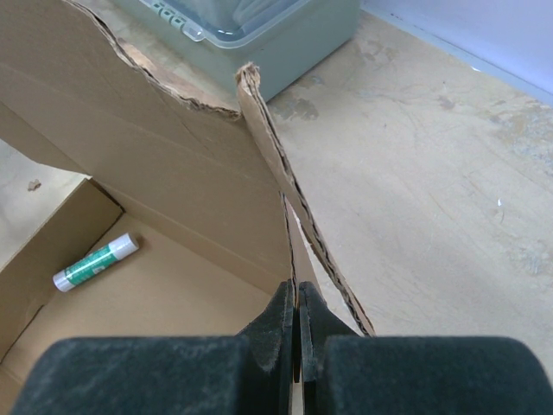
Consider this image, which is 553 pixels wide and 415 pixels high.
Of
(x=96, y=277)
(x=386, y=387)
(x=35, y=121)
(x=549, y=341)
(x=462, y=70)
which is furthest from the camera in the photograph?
(x=462, y=70)

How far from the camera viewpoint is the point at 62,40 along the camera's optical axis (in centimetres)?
13.2

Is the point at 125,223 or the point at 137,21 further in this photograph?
the point at 137,21

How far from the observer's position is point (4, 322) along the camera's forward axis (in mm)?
353

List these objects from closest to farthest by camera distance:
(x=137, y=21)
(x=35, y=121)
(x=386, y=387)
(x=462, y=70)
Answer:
1. (x=386, y=387)
2. (x=35, y=121)
3. (x=462, y=70)
4. (x=137, y=21)

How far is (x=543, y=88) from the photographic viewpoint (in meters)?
0.423

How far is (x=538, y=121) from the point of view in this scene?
0.391 m

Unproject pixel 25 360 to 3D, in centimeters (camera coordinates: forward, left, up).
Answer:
(35.9, 23.2, -14.2)

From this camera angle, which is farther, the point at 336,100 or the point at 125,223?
the point at 336,100

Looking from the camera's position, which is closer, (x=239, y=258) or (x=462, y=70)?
(x=239, y=258)

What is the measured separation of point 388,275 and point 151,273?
9.03 inches

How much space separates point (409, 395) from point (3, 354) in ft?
1.444

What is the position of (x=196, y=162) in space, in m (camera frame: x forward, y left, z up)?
(0.159, 0.033, 0.018)

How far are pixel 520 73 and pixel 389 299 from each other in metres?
0.333

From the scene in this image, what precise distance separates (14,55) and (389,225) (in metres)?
0.308

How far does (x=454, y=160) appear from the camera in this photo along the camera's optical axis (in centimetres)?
38.5

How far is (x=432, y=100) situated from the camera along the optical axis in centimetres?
42.8

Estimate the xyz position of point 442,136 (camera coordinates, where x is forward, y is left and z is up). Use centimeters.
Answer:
(40.3, -18.4, 7.9)

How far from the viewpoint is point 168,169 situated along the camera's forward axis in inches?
7.38

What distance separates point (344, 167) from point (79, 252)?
287mm

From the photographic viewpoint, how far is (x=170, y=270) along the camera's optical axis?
37.7cm

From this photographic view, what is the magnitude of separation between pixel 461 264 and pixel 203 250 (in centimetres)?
23.7

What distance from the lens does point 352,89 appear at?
45.4cm
